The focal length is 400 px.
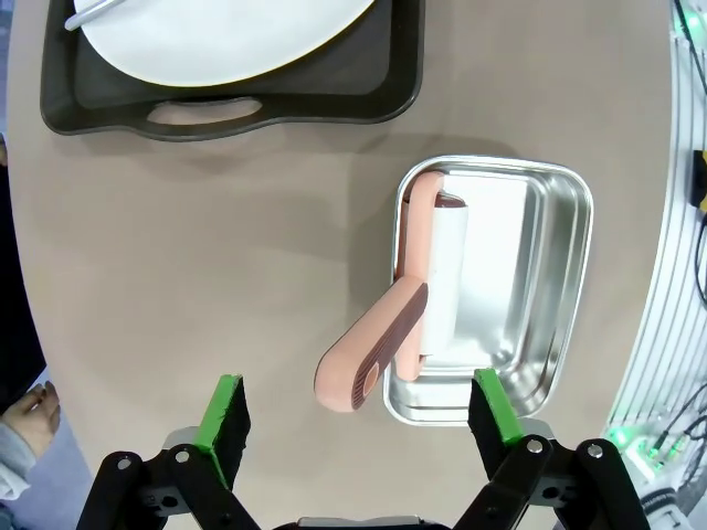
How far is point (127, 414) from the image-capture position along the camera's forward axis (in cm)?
34.6

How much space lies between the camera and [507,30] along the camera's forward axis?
0.235m

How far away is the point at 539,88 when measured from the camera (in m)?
0.248

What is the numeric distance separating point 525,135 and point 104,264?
349 mm

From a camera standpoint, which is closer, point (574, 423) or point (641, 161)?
point (641, 161)

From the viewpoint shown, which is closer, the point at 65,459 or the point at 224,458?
the point at 224,458

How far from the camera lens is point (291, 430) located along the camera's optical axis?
34.3cm

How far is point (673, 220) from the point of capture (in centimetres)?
41.8

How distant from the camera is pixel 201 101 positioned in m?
0.252

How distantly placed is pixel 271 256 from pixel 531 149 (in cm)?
20.7

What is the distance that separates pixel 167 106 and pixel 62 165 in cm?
11.7

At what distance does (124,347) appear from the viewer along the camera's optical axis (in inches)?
12.63

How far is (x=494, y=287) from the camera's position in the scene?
0.969ft

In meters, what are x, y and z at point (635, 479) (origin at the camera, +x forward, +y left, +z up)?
(0.462, -0.451, -0.332)

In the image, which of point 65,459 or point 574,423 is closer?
point 574,423

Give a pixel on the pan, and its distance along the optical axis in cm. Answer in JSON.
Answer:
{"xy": [565, 276], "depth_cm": 25.0}

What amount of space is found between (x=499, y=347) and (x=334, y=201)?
0.581 ft

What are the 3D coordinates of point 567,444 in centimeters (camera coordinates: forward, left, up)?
(35.0, -22.3, -18.0)
